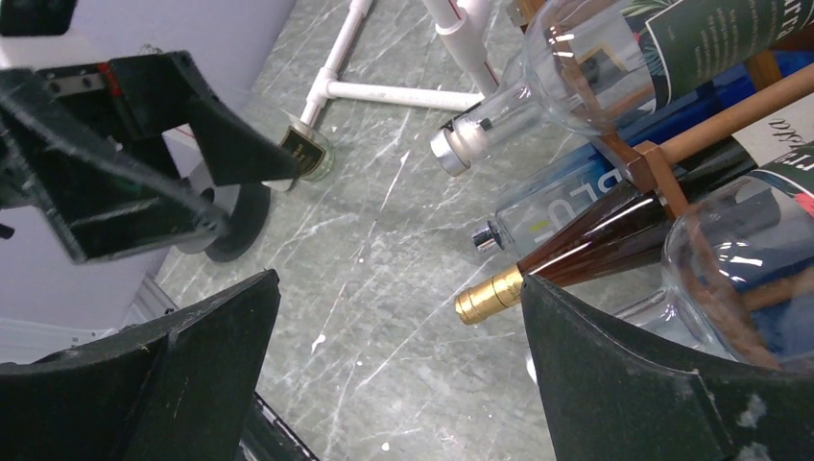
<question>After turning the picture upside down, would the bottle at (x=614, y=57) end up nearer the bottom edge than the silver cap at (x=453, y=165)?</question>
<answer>yes</answer>
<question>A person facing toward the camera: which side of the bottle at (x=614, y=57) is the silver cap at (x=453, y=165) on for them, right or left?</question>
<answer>right</answer>
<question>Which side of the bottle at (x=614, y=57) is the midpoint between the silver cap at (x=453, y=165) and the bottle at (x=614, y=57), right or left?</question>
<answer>left</answer>
